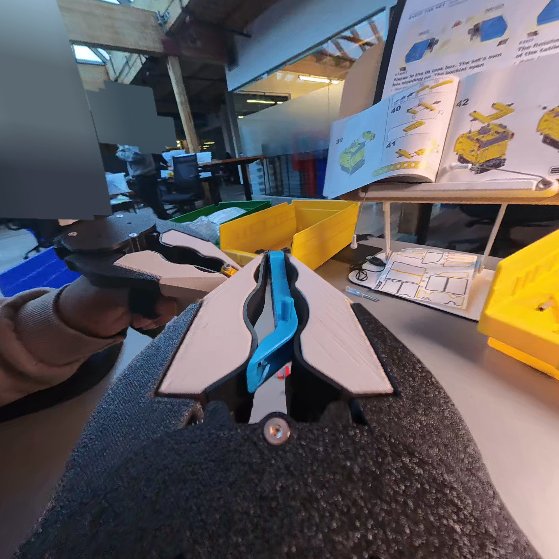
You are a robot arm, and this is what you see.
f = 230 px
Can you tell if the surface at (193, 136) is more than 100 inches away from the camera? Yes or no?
yes
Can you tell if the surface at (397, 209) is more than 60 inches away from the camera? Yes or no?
yes
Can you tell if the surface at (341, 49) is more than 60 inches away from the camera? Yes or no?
yes
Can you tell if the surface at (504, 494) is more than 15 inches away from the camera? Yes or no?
no
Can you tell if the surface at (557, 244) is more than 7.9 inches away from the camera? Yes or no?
yes
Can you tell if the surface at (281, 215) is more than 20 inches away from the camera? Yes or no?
yes
